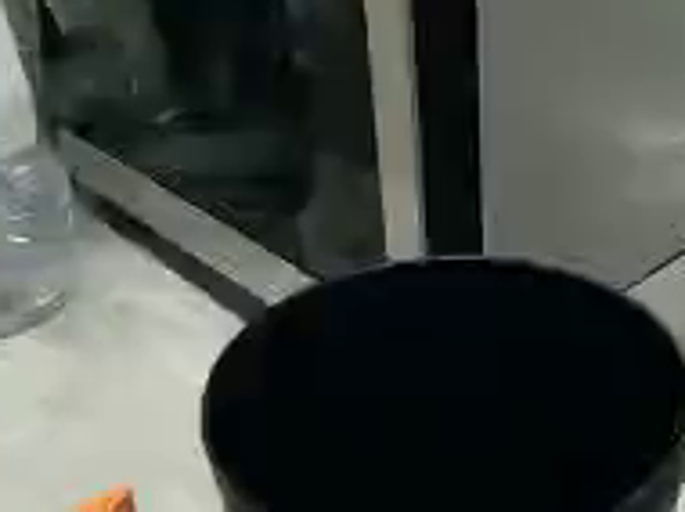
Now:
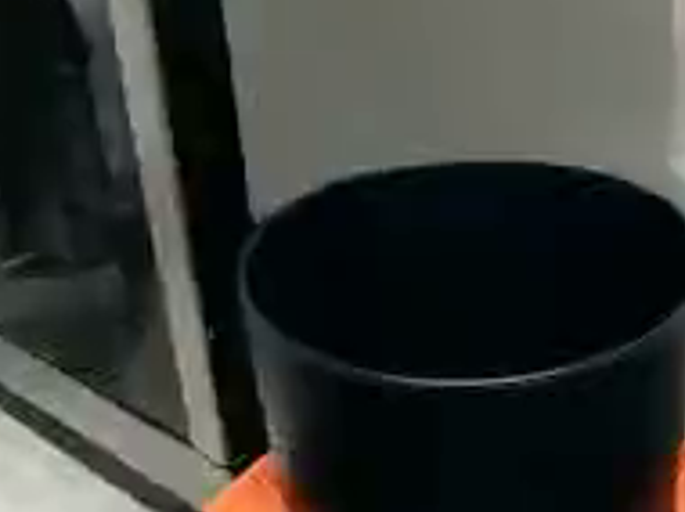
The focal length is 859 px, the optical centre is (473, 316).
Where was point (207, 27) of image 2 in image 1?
out of view
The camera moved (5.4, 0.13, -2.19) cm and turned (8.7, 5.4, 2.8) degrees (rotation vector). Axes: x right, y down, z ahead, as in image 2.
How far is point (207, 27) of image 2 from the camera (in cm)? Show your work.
Match in image 1: out of view, so can't triangulate
Depth ≈ 29.1 cm
